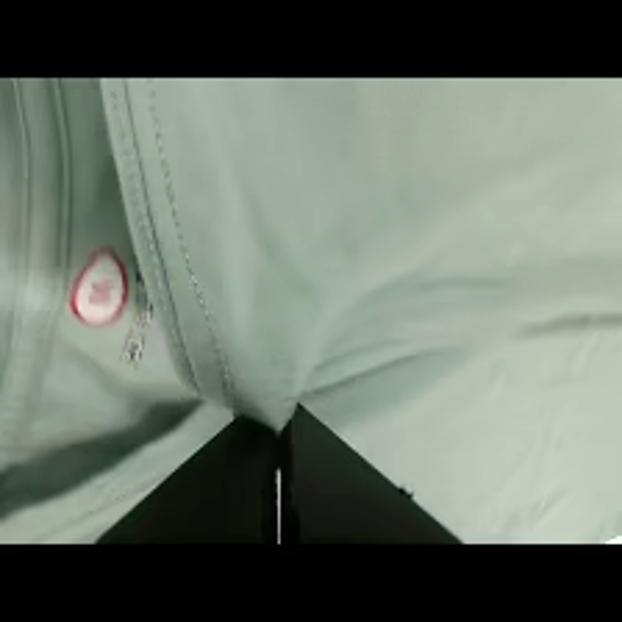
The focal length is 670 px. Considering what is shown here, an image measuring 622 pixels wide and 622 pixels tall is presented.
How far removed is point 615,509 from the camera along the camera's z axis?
0.533 meters
